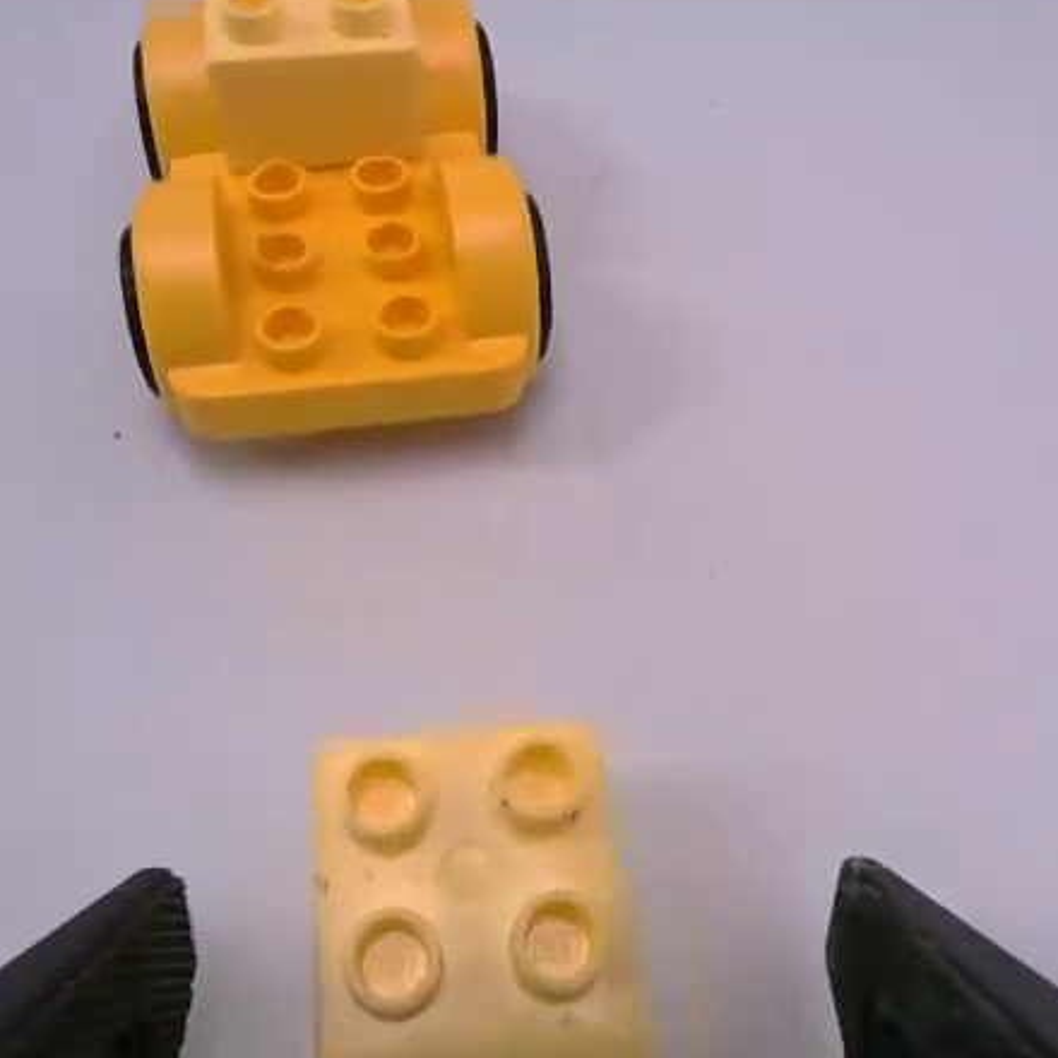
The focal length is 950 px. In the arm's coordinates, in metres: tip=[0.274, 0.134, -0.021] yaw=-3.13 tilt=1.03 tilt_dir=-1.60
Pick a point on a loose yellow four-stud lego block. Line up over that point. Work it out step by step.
Loose yellow four-stud lego block: pixel (477, 948)
Going straight down, the gripper lands at: (507, 917)
Error right in the image ≈ -0.003 m
Error up in the image ≈ -0.004 m
Image right, in the arm's axes = (cos(yaw), sin(yaw)) = (cos(-3.13), sin(-3.13)) = (-1.000, -0.012)
Image up, in the arm's axes = (-sin(yaw), cos(yaw)) = (0.012, -1.000)
Move = error right · image right + error up · image up = -0.003 · (-1.000, -0.012) + (-0.004) · (0.012, -1.000) = (0.003, 0.004) m
Goal = tip + move = (0.274, 0.134) + (0.003, 0.004) = (0.277, 0.138) m
Distance to move = √(0.003² + 0.004²) = 0.005 m
Already lined up (within 0.02 m)? 0.005 < 0.02, so yes
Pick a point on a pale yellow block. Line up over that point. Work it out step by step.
Pale yellow block: pixel (318, 92)
Going straight down, the gripper lands at: (507, 917)
Error right in the image ≈ -0.029 m
Error up in the image ≈ 0.116 m
Image right, in the arm's axes = (cos(yaw), sin(yaw)) = (cos(-3.13), sin(-3.13)) = (-1.000, -0.012)
Image up, in the arm's axes = (-sin(yaw), cos(yaw)) = (0.012, -1.000)
Move = error right · image right + error up · image up = -0.029 · (-1.000, -0.012) + 0.116 · (0.012, -1.000) = (0.030, -0.116) m
Goal = tip + move = (0.274, 0.134) + (0.030, -0.116) = (0.304, 0.018) m
Distance to move = √(0.030² + (-0.116)²) = 0.120 m
Already lined up (within 0.02 m)? 0.120 ≥ 0.02, so no
